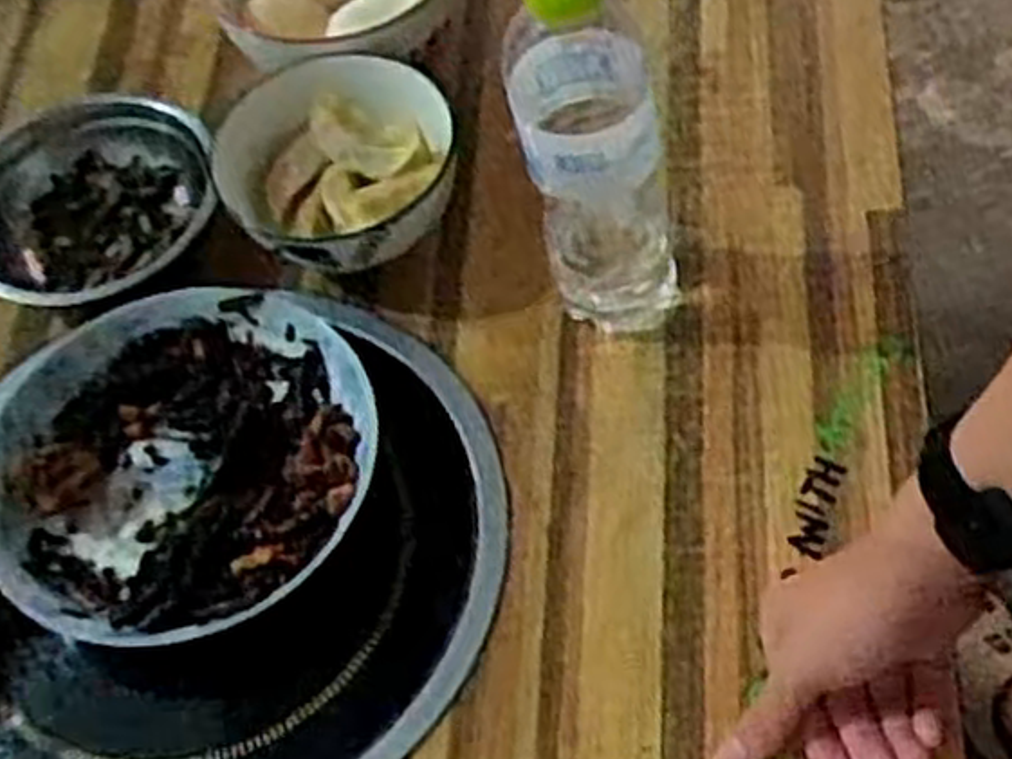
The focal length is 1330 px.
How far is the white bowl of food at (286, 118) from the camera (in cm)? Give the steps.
Endpoints: (212, 164), (455, 164)
Actual size ≈ 13.5 cm
Apparent size = 455 − 212 = 243 px
Distance from the camera = focal length × actual size / apparent size = 1330 × 13.5 / 243 = 73.9 cm
